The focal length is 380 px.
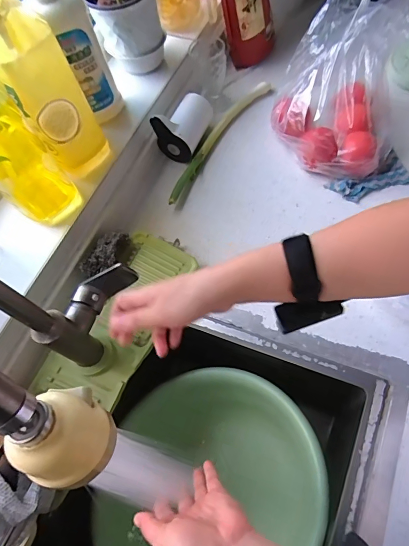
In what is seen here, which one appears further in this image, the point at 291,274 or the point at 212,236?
the point at 212,236

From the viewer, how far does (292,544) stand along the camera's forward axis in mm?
539

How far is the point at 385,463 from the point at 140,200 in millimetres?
550

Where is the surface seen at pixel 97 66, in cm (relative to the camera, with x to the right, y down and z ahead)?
(-15.7, -31.0, 62.9)

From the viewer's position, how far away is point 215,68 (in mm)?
714

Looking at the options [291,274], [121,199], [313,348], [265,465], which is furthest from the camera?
[121,199]

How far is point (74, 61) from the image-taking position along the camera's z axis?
607mm

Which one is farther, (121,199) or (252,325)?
(121,199)

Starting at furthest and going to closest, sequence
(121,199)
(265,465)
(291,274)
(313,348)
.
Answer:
(121,199) → (265,465) → (313,348) → (291,274)

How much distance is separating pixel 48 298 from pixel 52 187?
171 millimetres

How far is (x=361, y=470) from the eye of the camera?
0.448m

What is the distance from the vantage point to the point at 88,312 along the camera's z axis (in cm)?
51.6

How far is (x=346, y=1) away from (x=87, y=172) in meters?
0.511

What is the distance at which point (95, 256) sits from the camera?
0.611 meters

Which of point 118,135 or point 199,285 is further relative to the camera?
point 118,135

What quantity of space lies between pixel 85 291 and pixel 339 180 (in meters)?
0.453

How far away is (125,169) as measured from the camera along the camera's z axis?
692 mm

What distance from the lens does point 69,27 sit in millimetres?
585

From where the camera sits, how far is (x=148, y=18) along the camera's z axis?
0.670 meters

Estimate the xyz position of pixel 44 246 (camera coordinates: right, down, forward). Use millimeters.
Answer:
(-247, -38, 644)

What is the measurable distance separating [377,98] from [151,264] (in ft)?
1.540

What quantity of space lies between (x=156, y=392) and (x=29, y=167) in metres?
0.379

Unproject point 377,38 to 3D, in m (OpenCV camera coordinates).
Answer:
(0.278, -0.367, 0.602)
